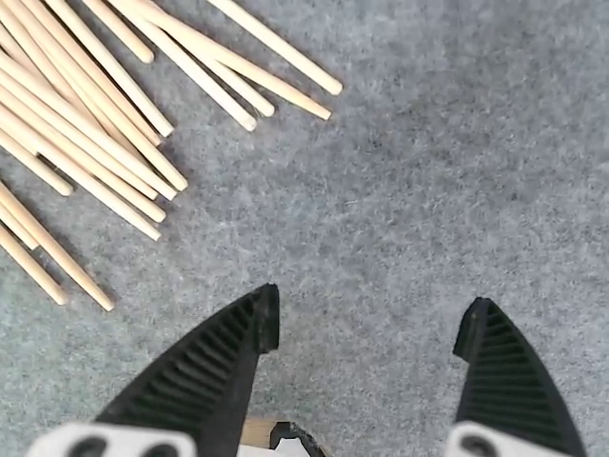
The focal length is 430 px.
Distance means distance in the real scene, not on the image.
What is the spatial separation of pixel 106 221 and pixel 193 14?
0.10 m

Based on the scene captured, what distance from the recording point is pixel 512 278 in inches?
7.96

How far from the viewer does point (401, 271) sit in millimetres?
200

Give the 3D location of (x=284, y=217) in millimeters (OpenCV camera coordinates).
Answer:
(-13, -5, 193)

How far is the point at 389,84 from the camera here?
7.12 inches

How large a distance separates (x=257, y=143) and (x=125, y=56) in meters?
0.06

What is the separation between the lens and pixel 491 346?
0.10m

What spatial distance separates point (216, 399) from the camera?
0.09 meters

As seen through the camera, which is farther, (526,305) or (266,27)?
(526,305)

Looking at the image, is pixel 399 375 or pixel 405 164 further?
pixel 399 375

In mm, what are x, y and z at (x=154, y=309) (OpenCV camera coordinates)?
(-74, 38, 202)

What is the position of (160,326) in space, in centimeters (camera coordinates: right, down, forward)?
(-7.2, 4.6, 20.3)

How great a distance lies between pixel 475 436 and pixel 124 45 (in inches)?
7.19

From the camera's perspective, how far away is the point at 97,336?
204 millimetres

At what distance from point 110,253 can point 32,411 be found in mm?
94

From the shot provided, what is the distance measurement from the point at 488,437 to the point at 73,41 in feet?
0.63

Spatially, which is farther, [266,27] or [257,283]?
[257,283]

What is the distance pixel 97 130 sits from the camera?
0.17 metres

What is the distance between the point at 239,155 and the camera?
186mm

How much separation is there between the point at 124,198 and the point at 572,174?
197mm

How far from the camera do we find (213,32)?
0.573ft
